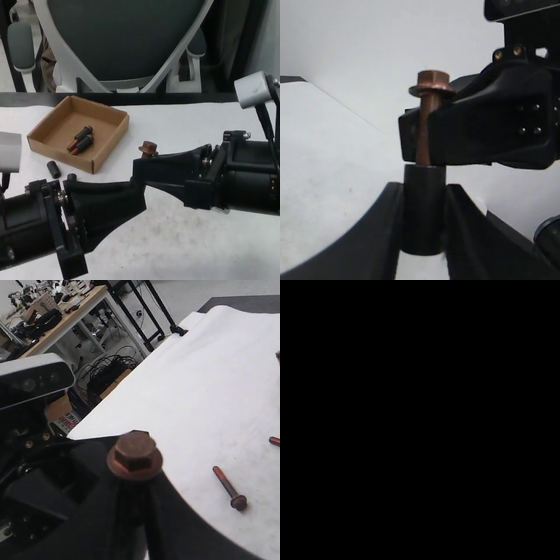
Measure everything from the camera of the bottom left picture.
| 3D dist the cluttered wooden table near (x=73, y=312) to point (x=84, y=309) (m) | 0.08 |
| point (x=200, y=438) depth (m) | 0.47 |
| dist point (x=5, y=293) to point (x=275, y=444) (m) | 4.29 |
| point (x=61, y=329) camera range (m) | 1.71 |
